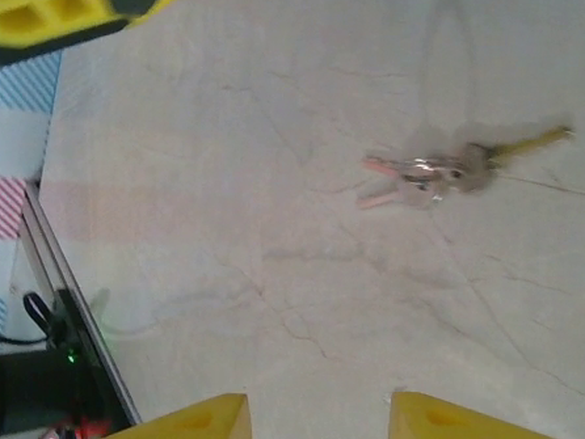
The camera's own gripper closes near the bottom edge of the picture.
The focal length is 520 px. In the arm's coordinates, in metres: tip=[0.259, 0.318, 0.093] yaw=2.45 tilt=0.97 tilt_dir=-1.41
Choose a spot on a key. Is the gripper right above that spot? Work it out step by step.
Key: at (434, 168)
Going straight down, the gripper lands at: (530, 368)
Error right in the image ≈ -0.028 m
Error up in the image ≈ 0.064 m
Image right, in the arm's axes = (cos(yaw), sin(yaw)) = (cos(2.45), sin(2.45)) = (-0.770, 0.638)
Image up, in the arm's axes = (-sin(yaw), cos(yaw)) = (-0.638, -0.770)
Move = error right · image right + error up · image up = -0.028 · (-0.770, 0.638) + 0.064 · (-0.638, -0.770) = (-0.019, -0.067) m
Target = tip + move = (0.259, 0.318) + (-0.019, -0.067) = (0.240, 0.251) m
Distance to move = √((-0.019)² + (-0.067)²) = 0.070 m
Lined up (within 0.02 m)? 0.070 ≥ 0.02, so no
